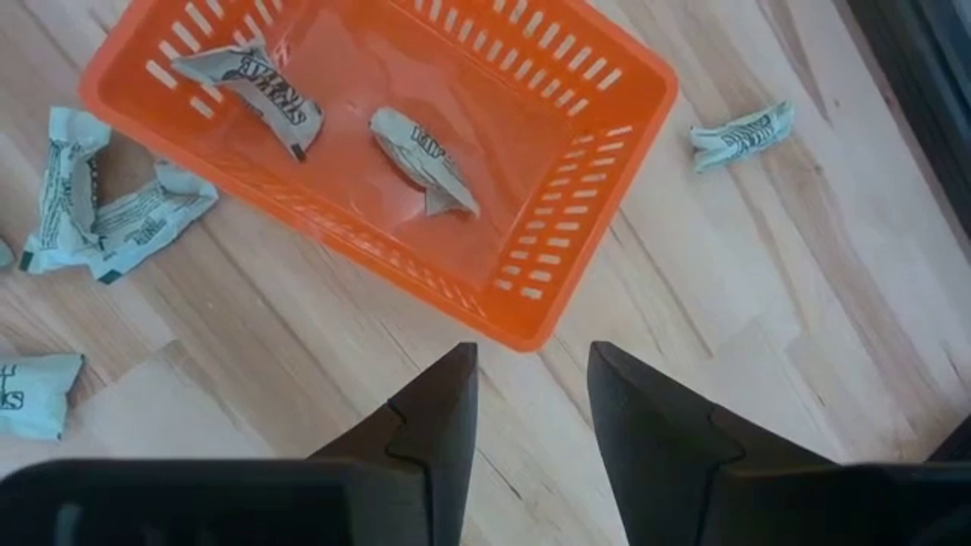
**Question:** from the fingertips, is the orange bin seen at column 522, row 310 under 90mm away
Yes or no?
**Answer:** Yes.

